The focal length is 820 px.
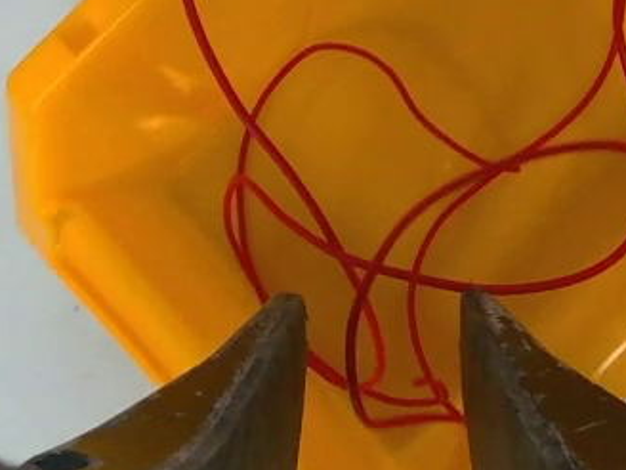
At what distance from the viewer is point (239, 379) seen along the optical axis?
0.333 feet

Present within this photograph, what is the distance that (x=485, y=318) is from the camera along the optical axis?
0.12 meters

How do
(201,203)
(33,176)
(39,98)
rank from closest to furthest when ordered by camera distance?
(39,98) → (33,176) → (201,203)

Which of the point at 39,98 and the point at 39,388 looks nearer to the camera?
the point at 39,98

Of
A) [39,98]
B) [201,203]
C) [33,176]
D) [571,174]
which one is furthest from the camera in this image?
[201,203]

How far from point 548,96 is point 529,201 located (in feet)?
0.09

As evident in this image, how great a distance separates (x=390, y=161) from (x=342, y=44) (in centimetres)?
3.4

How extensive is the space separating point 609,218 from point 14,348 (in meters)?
0.17

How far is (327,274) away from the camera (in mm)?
222

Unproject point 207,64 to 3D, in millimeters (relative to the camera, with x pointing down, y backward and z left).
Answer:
(-39, -189, 24)

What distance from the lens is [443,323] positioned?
0.698 ft

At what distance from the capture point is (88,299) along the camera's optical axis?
0.20 meters

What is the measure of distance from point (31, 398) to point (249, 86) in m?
0.11

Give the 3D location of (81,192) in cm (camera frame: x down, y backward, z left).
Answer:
(-1.0, -19.4, 5.3)

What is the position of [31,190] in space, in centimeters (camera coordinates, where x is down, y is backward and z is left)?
(-1.0, -18.5, 6.1)

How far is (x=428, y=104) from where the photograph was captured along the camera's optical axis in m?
0.22

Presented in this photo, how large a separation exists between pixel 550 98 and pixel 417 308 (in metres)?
0.07

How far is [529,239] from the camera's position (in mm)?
207

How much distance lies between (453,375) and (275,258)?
0.06 meters

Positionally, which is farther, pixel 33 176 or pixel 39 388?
pixel 39 388

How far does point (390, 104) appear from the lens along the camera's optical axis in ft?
0.72

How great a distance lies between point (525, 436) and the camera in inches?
3.30
